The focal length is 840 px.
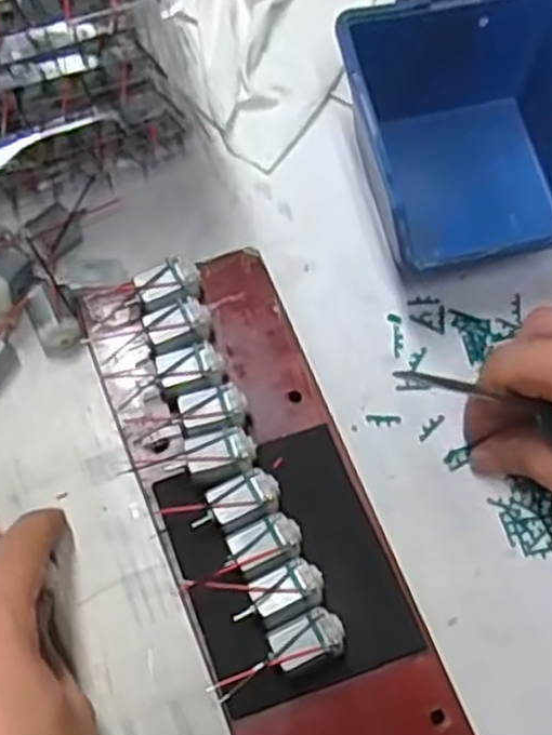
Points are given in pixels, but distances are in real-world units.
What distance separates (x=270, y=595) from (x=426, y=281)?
0.593 ft

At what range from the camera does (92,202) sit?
42.1 centimetres

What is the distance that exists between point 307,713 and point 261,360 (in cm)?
14.8

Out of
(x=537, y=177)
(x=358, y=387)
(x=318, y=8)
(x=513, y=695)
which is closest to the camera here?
(x=513, y=695)

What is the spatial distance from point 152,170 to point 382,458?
0.610 feet

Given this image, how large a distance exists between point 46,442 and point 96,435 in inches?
0.90

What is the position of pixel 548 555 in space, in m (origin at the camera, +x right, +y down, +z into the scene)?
(0.116, 0.080, 0.348)

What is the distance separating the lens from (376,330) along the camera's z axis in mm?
395

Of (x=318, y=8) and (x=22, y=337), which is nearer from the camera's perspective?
(x=22, y=337)

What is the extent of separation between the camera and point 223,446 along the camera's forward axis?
0.326 meters

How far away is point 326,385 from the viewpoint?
38.3 centimetres

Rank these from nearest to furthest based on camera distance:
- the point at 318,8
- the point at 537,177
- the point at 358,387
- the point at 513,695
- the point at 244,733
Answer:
the point at 244,733 → the point at 513,695 → the point at 358,387 → the point at 537,177 → the point at 318,8

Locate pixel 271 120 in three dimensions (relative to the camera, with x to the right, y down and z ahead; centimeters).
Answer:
(-0.2, -12.2, 44.9)

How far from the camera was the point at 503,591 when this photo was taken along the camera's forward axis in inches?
13.44

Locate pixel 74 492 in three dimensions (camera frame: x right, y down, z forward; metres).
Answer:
(-0.088, 0.055, 0.363)

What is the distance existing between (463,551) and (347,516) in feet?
0.191

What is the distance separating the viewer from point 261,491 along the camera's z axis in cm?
31.8

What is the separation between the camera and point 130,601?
0.341 meters

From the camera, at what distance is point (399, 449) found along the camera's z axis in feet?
1.218

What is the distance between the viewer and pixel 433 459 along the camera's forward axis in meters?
0.369

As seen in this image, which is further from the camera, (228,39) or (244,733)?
(228,39)
